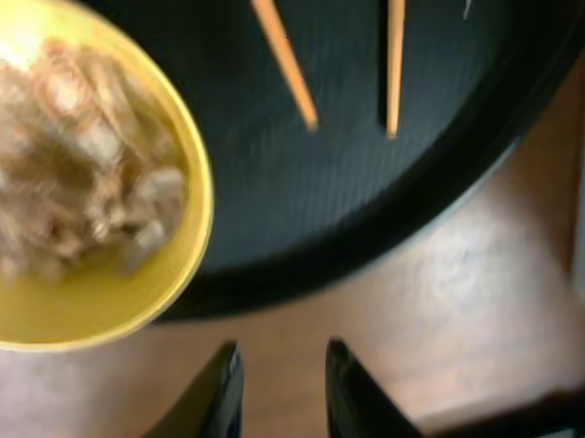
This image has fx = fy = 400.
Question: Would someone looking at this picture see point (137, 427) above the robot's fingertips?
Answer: No.

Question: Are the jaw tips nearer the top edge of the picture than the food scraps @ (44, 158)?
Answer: No.

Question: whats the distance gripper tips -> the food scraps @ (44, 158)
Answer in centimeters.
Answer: About 13.3 centimeters.

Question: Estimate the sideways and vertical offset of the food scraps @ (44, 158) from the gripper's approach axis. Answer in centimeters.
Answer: 9.9 centimeters left, 2.4 centimeters up.

